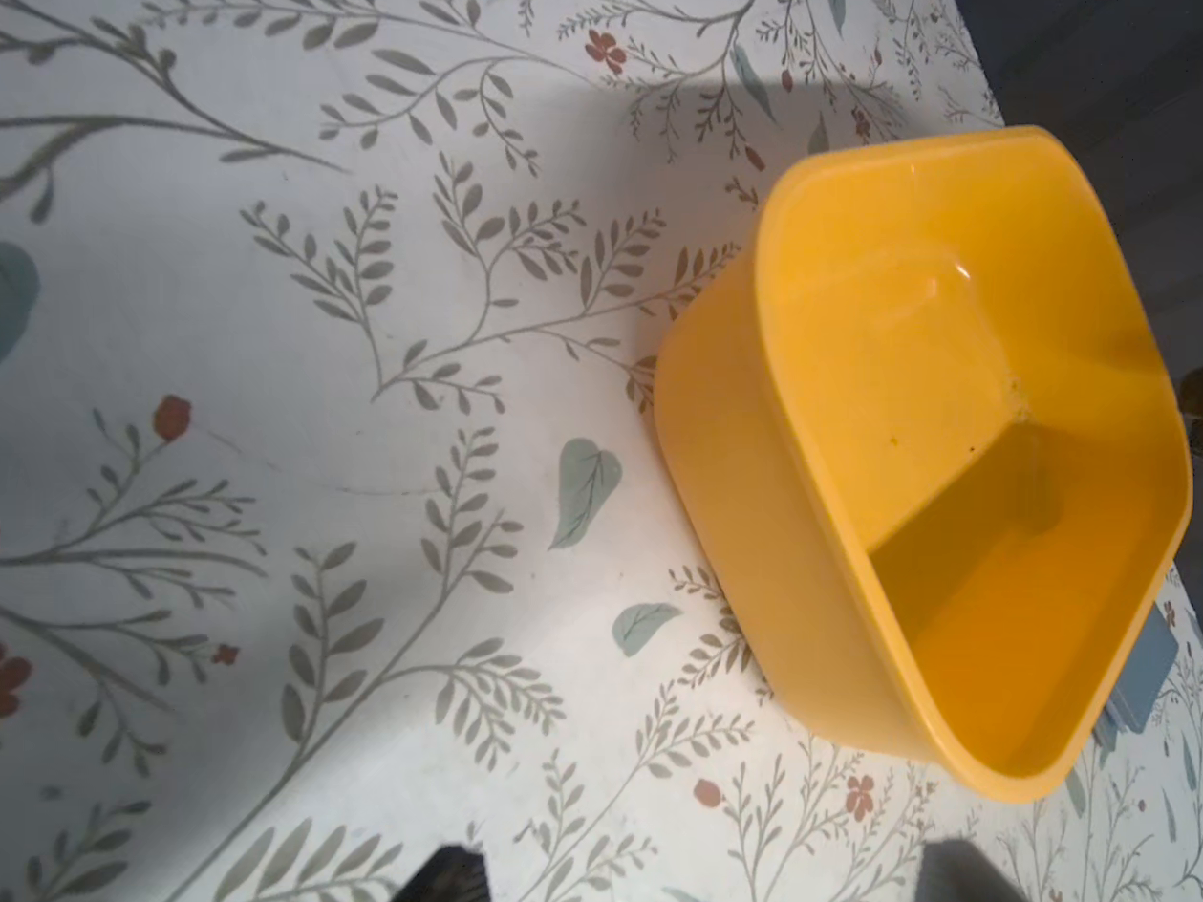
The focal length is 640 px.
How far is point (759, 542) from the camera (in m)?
0.16
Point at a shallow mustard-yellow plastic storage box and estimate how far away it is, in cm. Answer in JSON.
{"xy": [922, 437], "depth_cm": 27.4}
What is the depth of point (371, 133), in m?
0.16
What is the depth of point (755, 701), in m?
0.19
